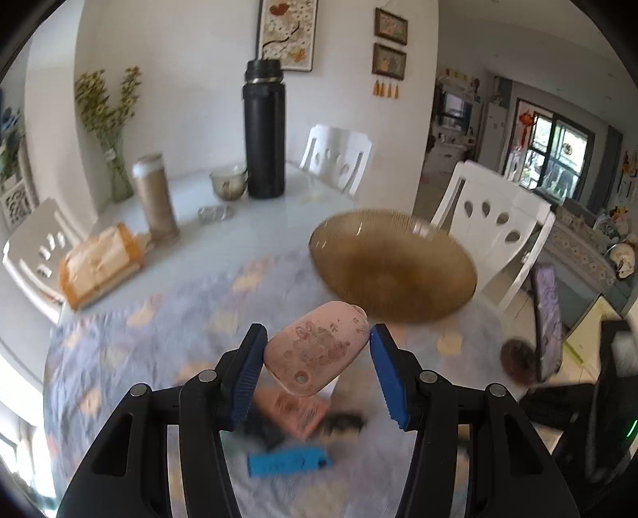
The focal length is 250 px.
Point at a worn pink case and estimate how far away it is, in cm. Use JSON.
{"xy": [315, 348], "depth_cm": 11.0}
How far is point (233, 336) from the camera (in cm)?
30.7
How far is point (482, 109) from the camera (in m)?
3.363
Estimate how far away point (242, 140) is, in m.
0.923
